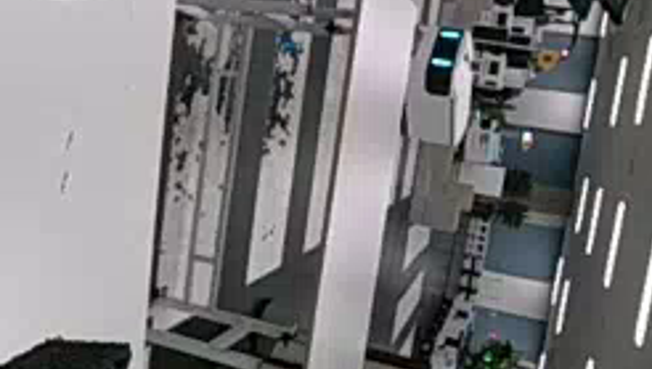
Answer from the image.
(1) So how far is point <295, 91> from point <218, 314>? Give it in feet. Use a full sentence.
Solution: Point <295, 91> and point <218, 314> sit about 4.3 ft from each other.
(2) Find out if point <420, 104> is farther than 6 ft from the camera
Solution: yep
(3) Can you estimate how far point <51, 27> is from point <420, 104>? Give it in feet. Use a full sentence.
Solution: Taking depth into account, point <420, 104> and point <51, 27> are 11.4 ft apart.
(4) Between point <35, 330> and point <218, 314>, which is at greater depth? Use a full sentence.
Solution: Checking point <35, 330> against point <218, 314>, the farther from the camera turns out to be point <218, 314>.
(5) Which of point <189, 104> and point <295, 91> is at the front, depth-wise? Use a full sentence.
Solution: Out of point <189, 104> and point <295, 91>, closest to the camera is point <189, 104>.
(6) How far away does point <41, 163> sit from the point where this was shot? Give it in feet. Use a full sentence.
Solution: The distance between the lens and point <41, 163> is 1.6 ft.
